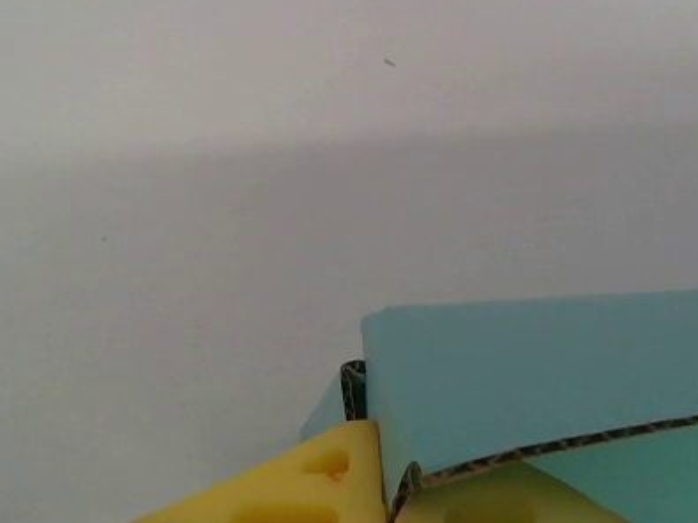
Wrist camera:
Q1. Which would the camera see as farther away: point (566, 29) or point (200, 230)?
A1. point (566, 29)

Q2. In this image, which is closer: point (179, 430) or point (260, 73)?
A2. point (179, 430)

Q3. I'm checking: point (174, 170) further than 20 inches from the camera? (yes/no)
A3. no

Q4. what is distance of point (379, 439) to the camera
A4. 3.5 inches

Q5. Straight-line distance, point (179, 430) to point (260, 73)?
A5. 4.4 inches

